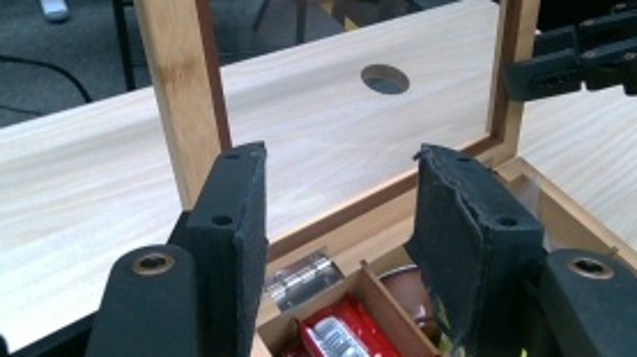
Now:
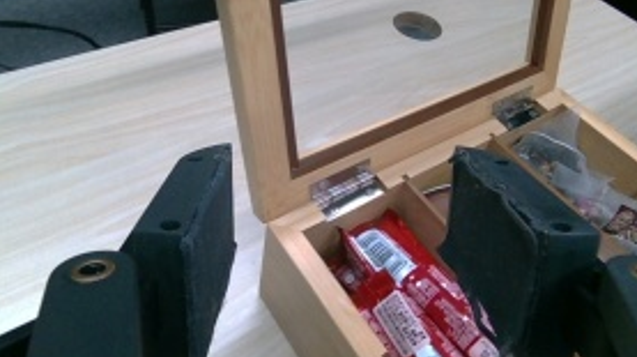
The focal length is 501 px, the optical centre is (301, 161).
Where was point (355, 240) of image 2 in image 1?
[311, 331]
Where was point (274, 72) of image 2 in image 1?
hidden
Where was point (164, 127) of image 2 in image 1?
[126, 196]
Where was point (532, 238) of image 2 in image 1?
on the gripper
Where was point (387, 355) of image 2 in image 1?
out of view
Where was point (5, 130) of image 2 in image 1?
out of view
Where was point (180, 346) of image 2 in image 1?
on the gripper
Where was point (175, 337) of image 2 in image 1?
on the gripper
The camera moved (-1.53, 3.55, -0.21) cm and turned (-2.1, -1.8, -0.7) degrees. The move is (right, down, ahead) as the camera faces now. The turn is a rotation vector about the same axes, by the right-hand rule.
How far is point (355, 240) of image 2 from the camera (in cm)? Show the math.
Same point in image 1: (311, 331)
Lens distortion: small
With the camera's turn undone = (311, 331) rotated by (2.1, 1.8, 0.7) degrees = (325, 311)
Parallax in y = 311 − 240 = 71 px
Pixels from centre = 311 − 161 = 150 px
Depth = (focal length × move down − pixels from centre × move ahead) / parallax = (501 × 3.55 − 150 × (-0.21)) / 71 = (1778.55 − (-31.5)) / 71 = 1810.05 / 71 = 25.5 cm
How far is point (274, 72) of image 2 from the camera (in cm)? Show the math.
Same point in image 1: hidden, so can't triangulate
Estimated depth ≈ 20.9 cm
